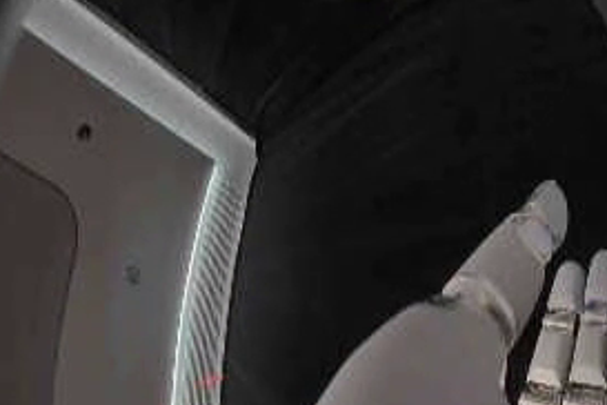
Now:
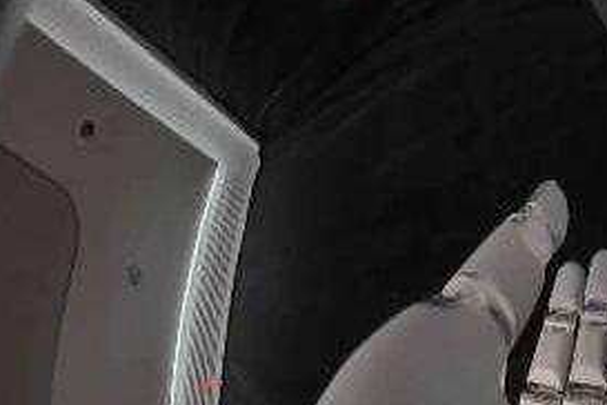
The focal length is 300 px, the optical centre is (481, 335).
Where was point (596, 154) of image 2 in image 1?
[594, 143]
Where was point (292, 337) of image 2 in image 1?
[292, 332]
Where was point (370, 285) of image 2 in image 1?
[369, 279]
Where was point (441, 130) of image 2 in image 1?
[438, 122]
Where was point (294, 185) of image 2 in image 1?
[292, 181]
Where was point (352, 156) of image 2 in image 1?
[349, 151]
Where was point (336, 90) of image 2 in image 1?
[333, 84]
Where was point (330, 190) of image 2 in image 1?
[328, 184]
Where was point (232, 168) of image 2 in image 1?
[229, 165]
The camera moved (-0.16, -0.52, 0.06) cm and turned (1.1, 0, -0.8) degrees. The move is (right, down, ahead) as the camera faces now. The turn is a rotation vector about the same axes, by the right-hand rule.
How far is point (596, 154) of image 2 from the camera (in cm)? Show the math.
Same point in image 1: (594, 143)
Lens distortion: too large to triangulate
Depth by eye ≈ 62.4 cm
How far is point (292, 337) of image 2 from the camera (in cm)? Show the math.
Same point in image 1: (292, 332)
Lens distortion: too large to triangulate
Depth by eye ≈ 88.5 cm
